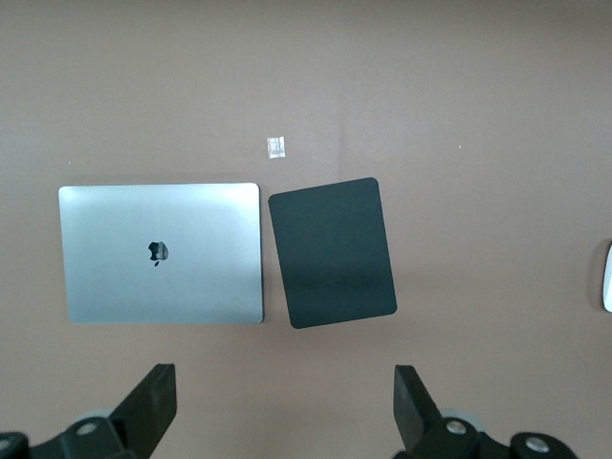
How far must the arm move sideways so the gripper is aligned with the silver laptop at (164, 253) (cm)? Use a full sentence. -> The sideways correction needed to align the end effector with the silver laptop at (164, 253) is 20.5 cm left.
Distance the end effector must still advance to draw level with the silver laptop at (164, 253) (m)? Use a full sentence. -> For the fingertips to be even with the silver laptop at (164, 253), the arm must advance 0.388 m.
